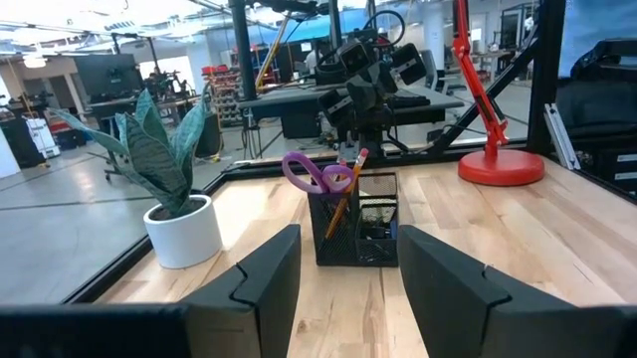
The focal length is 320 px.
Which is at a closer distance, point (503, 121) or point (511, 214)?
point (511, 214)

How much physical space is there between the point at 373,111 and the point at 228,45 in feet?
13.677

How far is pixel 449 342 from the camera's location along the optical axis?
0.238 feet

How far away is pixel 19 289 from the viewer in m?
1.875

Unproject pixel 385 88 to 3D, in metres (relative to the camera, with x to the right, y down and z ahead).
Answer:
(0.134, -0.197, 0.671)

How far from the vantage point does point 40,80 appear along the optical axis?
4.186 meters

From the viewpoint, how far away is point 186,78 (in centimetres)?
417.7

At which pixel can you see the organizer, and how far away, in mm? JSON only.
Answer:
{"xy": [356, 231], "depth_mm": 396}

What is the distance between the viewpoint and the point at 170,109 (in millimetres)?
3683

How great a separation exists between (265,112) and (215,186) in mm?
447

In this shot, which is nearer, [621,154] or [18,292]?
[621,154]

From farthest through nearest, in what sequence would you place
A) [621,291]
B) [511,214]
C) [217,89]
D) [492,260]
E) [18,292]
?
1. [217,89]
2. [18,292]
3. [511,214]
4. [492,260]
5. [621,291]

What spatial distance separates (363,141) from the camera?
29.50 inches

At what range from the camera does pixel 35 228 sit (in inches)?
103.84

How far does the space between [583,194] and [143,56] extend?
16.046ft

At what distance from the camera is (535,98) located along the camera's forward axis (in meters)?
0.661

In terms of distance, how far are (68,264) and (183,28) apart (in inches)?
129.01

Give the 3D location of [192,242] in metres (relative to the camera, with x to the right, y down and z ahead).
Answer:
(-0.178, 0.083, 0.443)
